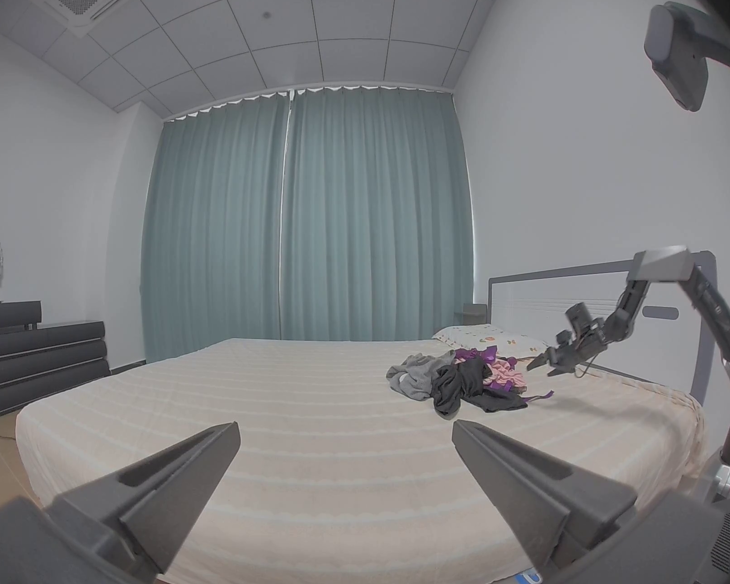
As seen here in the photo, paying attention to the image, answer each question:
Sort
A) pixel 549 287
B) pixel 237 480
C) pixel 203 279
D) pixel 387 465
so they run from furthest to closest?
pixel 203 279 → pixel 549 287 → pixel 387 465 → pixel 237 480

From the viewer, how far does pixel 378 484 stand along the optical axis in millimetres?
307

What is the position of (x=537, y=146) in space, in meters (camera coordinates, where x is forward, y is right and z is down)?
(1.082, 1.010, -0.860)

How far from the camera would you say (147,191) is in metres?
1.855

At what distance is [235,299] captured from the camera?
1.884 m

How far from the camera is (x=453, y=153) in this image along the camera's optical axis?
2.031 m

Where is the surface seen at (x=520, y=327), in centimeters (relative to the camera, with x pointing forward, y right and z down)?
(129.3, 96.6, 19.8)

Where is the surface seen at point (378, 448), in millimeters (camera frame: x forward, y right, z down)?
(410, 32, 311)

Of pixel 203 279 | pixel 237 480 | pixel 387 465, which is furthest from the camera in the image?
pixel 203 279

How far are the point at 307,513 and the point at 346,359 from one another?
0.899 meters

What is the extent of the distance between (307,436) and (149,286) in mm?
2565

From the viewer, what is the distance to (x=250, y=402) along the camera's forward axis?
1.874 ft

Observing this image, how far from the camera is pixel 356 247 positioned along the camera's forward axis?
6.417ft

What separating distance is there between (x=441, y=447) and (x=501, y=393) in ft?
1.101

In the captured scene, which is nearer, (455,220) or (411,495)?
(411,495)

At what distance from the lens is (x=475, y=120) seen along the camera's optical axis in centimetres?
173.4

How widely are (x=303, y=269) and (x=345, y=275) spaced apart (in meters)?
0.355

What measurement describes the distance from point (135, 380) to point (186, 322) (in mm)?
1544

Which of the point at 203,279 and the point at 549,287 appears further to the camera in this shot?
the point at 203,279

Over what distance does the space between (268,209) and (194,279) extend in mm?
966

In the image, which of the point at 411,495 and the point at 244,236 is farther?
the point at 244,236

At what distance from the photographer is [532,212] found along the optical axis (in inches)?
47.89

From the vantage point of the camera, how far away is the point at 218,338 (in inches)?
73.65
